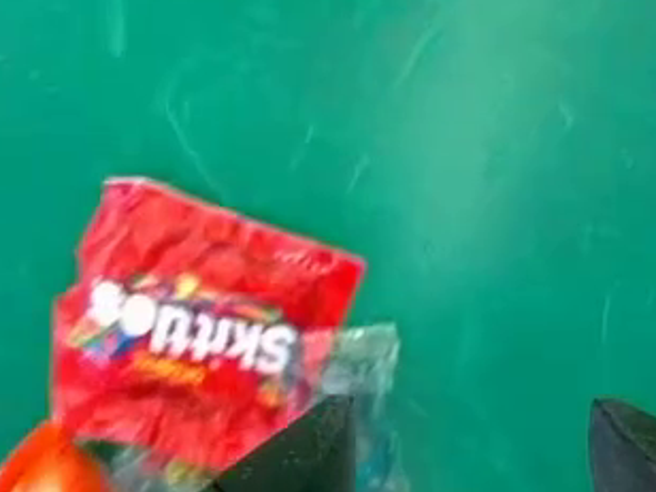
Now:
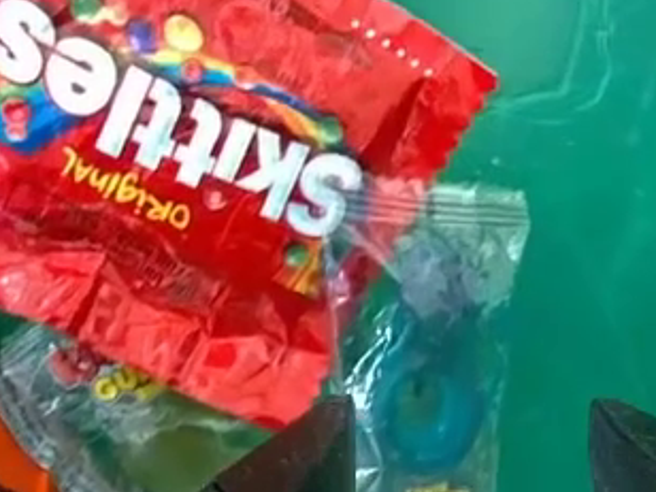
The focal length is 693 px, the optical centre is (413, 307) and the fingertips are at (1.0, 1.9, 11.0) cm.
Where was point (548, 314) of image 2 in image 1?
[421, 392]
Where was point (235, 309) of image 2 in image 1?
[236, 420]
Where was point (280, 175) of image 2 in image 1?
[249, 344]
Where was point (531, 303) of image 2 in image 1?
[408, 388]
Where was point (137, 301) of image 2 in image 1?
[183, 424]
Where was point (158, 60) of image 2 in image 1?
[176, 298]
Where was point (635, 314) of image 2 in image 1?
[478, 384]
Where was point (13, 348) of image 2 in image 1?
[118, 461]
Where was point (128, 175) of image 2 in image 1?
[168, 360]
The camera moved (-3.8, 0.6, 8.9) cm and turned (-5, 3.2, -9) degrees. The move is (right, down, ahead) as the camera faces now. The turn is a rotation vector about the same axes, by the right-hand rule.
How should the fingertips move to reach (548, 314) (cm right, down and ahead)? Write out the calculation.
Match in image 1: (421, 392)
Lens distortion: small
Without the rotation = (421, 392) rotated by (5, -3.2, 9) degrees = (374, 329)
Parallax in x = 374 − 548 = -174 px
Pixels from centre = 374 − 413 = -39 px
Depth = (focal length × move right − pixels from centre × move ahead) ÷ parallax = (693 × (-3.8) − (-39) × 8.9) ÷ (-174) = (-2633.4 − (-347.1)) ÷ (-174) = -2286.3 ÷ (-174) = 13.1 cm
Right of the camera = (x − centre x) × depth ÷ focal length = (548 − 413) × 13.1 ÷ 693 = 2.6 cm
Down from the camera = (y − centre y) × depth ÷ focal length = (314 − 307) × 13.1 ÷ 693 = 0.1 cm
From the fingertips = (right, down, depth) − fingertips = (2.6, 0.1, 13.1) − (1.0, 1.9, 11.0) = (1.6, -1.8, 2.1) cm
Between the fingers? no
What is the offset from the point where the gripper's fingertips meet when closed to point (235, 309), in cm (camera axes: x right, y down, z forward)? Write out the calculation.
Match in image 1: (236, 420)
Lens distortion: small
Without the rotation = (236, 420) rotated by (5, -3.2, 9) degrees = (185, 328)
Parallax in x = 185 − 235 = -50 px
Pixels from centre = 185 − 413 = -228 px
Depth = (focal length × move right − pixels from centre × move ahead) ÷ parallax = (693 × (-3.8) − (-228) × 8.9) ÷ (-50) = (-2633.4 − (-2029.2)) ÷ (-50) = -604.2 ÷ (-50) = 12.1 cm
Right of the camera = (x − centre x) × depth ÷ focal length = (235 − 413) × 12.1 ÷ 693 = -3.1 cm
Down from the camera = (y − centre y) × depth ÷ focal length = (309 − 307) × 12.1 ÷ 693 = 0.0 cm
From the fingertips = (right, down, depth) − fingertips = (-3.1, 0.0, 12.1) − (1.0, 1.9, 11.0) = (-4.1, -1.9, 1.1) cm
Between the fingers? no
